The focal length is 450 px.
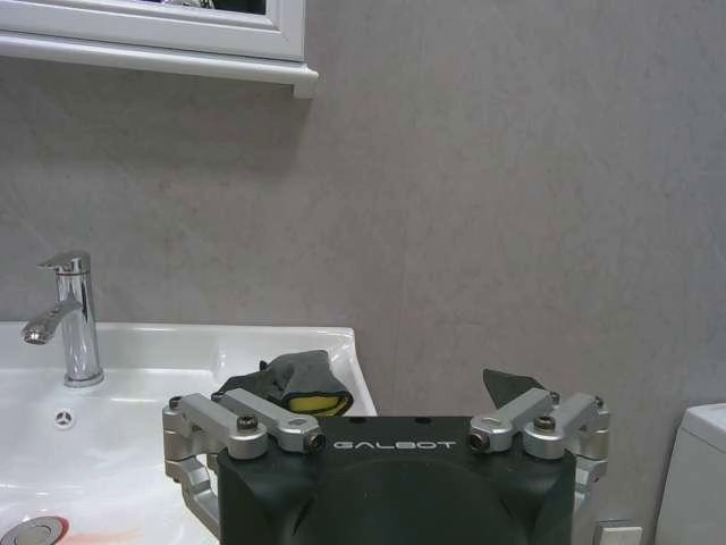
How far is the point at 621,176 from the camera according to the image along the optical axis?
2.529 ft

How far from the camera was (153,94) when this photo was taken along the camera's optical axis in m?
0.639

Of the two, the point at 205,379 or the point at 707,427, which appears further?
the point at 707,427

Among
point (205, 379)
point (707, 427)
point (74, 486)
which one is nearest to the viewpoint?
point (74, 486)

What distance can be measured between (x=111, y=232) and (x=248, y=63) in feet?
1.093

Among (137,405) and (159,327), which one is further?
(159,327)

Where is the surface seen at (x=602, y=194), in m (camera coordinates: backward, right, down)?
(-0.773, 0.433, -0.143)

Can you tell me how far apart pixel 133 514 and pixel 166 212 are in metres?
0.417

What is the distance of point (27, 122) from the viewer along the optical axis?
62.2 cm

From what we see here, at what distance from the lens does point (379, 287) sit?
75.0 cm

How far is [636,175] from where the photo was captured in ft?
2.540

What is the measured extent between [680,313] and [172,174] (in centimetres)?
94.7

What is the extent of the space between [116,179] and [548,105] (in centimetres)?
69.7

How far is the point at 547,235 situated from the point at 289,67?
1.674 feet

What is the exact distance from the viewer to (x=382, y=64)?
2.223 feet

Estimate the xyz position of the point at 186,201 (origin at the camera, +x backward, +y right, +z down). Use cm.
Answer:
(-67.5, -26.3, -11.4)

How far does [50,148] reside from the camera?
63.3 cm

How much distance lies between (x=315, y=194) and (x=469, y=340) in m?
0.373

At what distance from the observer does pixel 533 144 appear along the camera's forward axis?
0.738 meters

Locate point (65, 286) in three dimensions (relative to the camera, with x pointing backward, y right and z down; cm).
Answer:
(-58.7, -39.3, 1.5)

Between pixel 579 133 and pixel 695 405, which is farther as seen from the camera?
pixel 695 405

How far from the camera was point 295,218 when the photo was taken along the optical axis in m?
0.705

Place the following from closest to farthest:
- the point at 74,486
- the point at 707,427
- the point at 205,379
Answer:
the point at 74,486 < the point at 205,379 < the point at 707,427
